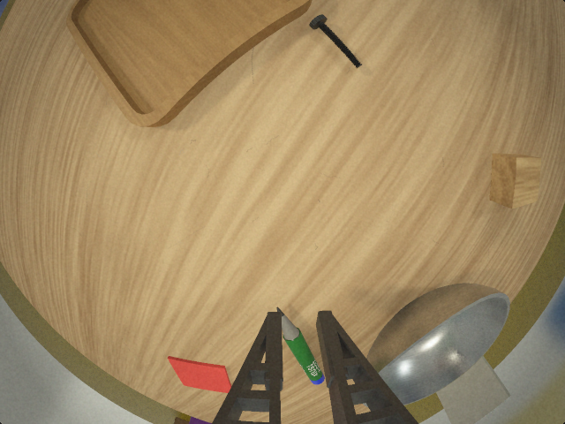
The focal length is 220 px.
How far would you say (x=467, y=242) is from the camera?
0.120 metres

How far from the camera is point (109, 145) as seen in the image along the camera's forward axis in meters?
0.099

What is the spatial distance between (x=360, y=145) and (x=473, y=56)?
117mm

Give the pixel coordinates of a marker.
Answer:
(301, 350)

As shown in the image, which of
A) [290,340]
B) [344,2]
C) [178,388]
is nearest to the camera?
[344,2]

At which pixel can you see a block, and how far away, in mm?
[515,179], 82 mm

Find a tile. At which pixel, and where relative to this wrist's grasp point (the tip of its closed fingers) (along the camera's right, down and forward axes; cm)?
(201, 374), offset (-8.4, 10.7, 6.9)

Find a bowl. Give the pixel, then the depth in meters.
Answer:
(442, 344), 0.136 meters

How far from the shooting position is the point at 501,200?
0.097 meters

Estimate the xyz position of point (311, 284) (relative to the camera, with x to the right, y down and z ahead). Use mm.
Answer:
(17, 44, 126)

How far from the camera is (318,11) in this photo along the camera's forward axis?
0.079 metres

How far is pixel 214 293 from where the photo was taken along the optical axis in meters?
0.128

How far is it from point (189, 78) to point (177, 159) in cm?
4.2

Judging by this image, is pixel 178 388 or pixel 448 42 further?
pixel 178 388

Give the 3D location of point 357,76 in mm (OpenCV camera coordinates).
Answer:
(38, -68, 91)

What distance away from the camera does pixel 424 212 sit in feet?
0.370

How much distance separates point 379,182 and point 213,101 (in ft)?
0.310

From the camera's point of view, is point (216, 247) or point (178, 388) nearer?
point (216, 247)

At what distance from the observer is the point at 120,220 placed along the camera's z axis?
113 mm

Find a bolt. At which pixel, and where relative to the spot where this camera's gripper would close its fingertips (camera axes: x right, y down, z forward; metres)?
(320,23), offset (0.011, -0.138, -0.012)

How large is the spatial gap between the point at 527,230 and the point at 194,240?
0.981 ft

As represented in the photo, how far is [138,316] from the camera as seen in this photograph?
0.139 metres
